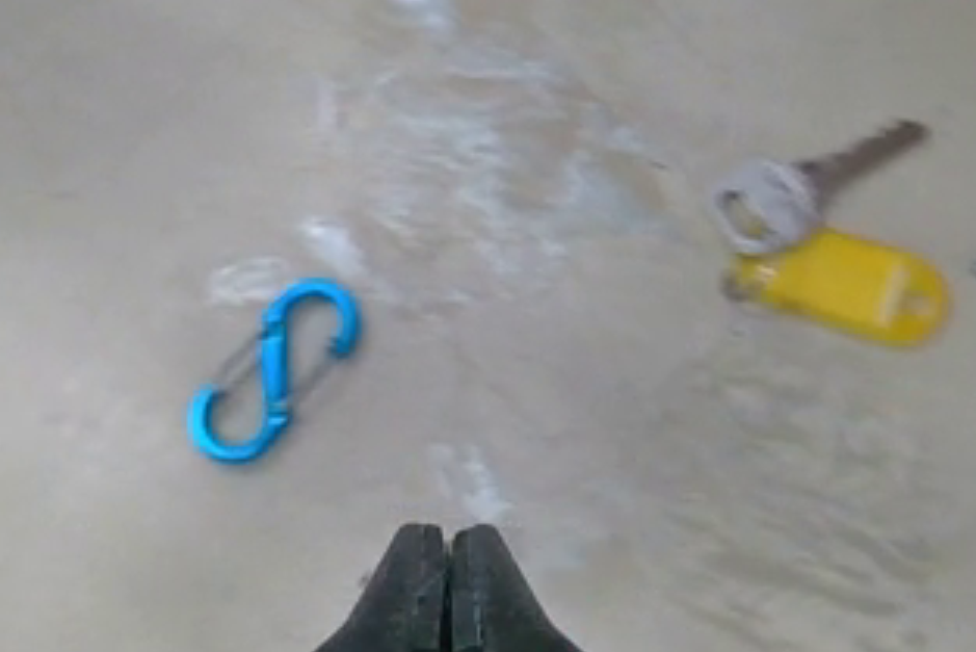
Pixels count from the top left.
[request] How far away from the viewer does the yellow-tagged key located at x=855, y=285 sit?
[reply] 11.0in
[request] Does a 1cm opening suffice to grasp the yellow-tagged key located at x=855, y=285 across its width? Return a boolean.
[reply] False
